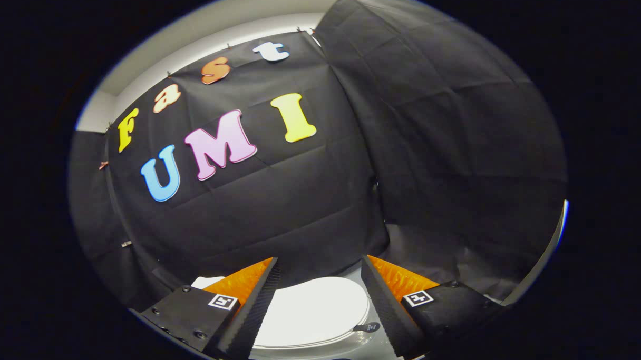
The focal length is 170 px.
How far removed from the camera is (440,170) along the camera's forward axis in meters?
0.55

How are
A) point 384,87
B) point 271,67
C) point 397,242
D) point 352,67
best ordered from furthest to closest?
point 397,242 > point 271,67 > point 352,67 > point 384,87

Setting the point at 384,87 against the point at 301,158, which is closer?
the point at 384,87

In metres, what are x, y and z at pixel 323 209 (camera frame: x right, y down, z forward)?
(0.015, 0.170, 0.866)

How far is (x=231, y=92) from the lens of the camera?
2.498ft

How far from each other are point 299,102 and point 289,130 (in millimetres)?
187

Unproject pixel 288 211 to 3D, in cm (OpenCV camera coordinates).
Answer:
(-15.9, 17.7, 83.4)

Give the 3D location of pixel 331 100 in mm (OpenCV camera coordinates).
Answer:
(59, -488, 835)

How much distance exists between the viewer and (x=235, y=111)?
77.0cm

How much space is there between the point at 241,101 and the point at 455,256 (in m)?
1.41

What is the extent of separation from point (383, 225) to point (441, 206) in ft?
1.50

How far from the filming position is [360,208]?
911mm

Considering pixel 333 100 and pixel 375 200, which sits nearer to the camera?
pixel 333 100

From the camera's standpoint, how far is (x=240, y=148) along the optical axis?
30.77 inches

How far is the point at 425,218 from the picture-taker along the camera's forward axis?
2.277 feet

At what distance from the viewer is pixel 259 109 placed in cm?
78.7

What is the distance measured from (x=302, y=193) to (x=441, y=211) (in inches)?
25.95

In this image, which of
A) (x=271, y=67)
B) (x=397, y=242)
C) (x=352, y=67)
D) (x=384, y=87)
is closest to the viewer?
(x=384, y=87)

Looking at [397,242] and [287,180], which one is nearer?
[287,180]

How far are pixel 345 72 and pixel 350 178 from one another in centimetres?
67.5

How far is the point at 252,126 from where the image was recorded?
786mm

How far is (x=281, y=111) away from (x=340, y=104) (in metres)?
0.31

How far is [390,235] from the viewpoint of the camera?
0.99 metres
